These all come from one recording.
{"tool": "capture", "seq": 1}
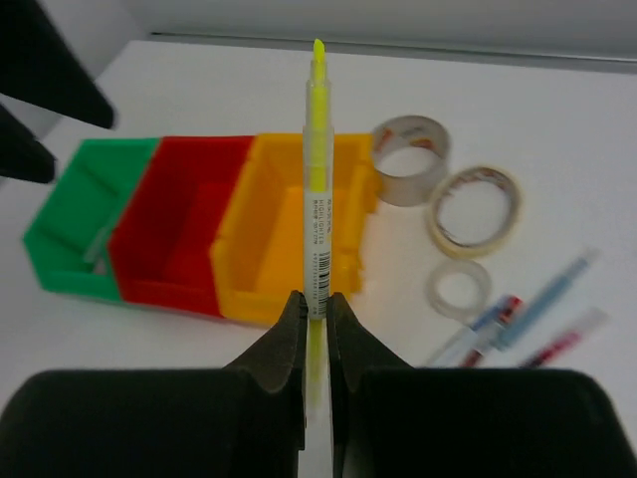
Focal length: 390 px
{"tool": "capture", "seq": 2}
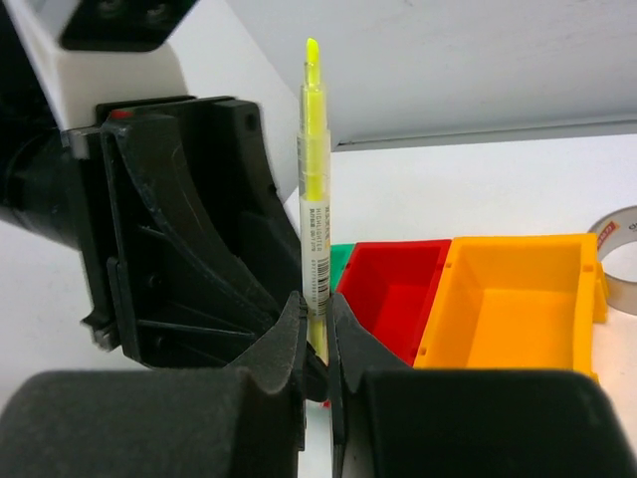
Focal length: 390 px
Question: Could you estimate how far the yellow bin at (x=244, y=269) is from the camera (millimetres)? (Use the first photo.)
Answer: 380 mm

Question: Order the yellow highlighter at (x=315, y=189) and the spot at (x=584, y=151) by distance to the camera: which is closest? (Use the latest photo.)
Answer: the yellow highlighter at (x=315, y=189)

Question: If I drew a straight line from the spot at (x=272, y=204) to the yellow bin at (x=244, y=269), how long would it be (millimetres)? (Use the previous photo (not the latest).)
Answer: 79 mm

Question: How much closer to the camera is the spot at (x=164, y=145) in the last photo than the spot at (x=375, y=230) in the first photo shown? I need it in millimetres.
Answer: 263 mm

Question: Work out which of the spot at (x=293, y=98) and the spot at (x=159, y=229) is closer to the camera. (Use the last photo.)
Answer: the spot at (x=159, y=229)

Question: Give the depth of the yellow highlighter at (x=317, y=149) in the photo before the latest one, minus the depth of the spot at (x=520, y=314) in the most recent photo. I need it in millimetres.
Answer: -253 mm

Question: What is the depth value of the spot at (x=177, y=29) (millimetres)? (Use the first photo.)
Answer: 765 mm

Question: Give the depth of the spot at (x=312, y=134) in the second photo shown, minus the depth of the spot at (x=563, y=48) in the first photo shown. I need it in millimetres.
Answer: -358 mm

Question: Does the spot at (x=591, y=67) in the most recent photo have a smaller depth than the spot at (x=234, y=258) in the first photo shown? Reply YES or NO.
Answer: NO

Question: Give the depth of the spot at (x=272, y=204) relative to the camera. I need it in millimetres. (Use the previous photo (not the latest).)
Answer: 417 mm

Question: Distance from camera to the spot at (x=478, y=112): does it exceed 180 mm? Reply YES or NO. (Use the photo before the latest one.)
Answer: YES

